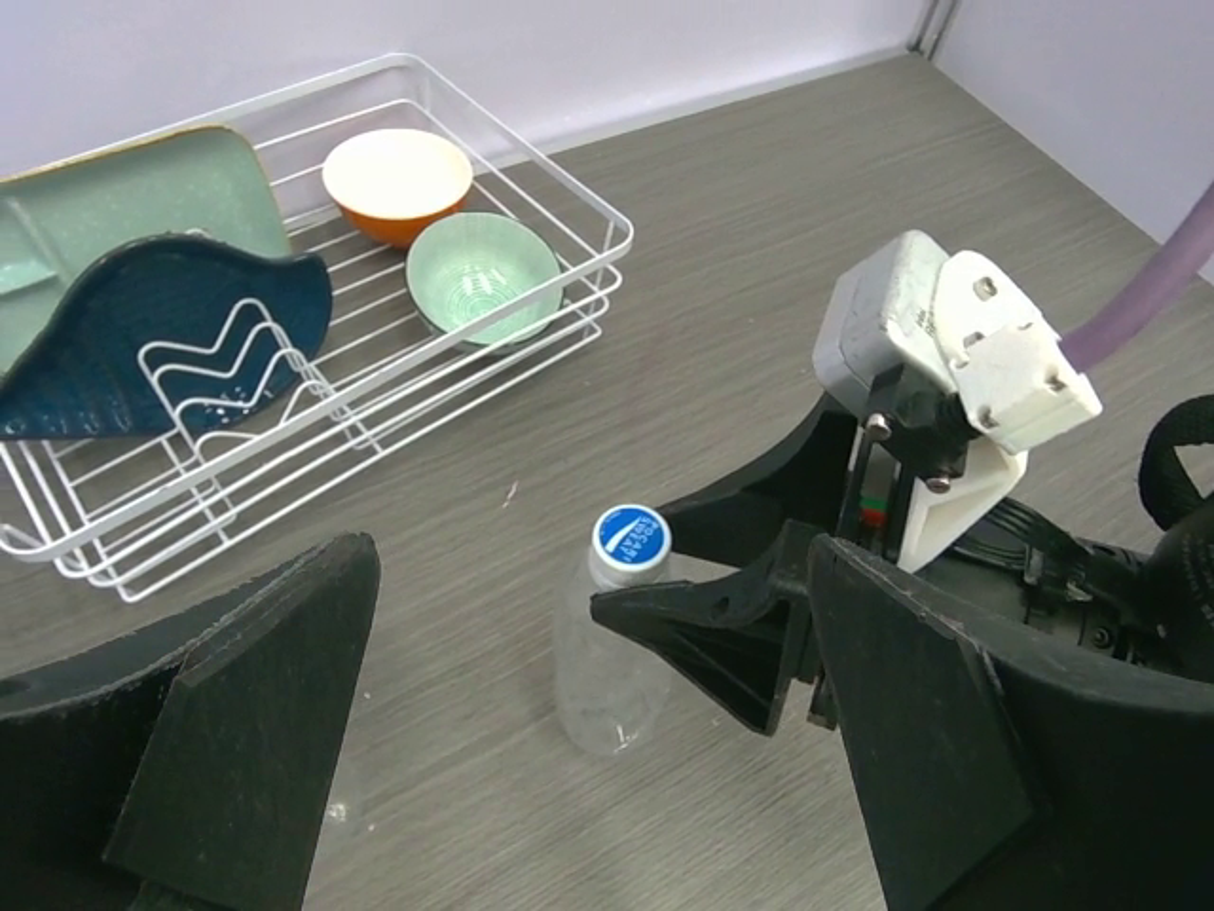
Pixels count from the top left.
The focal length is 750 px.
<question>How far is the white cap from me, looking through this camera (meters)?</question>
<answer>0.276</answer>
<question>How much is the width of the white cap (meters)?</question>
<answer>0.029</answer>
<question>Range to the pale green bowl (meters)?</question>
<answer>0.545</answer>
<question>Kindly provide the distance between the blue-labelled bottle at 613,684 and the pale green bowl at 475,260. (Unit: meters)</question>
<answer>0.330</answer>
